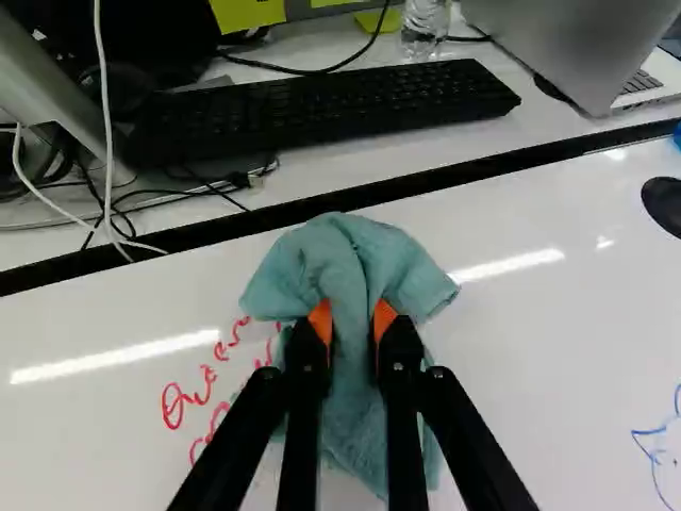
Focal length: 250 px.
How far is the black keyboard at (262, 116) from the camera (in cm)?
28.7
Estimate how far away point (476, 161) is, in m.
0.28
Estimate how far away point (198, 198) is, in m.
0.27
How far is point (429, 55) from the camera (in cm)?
36.9
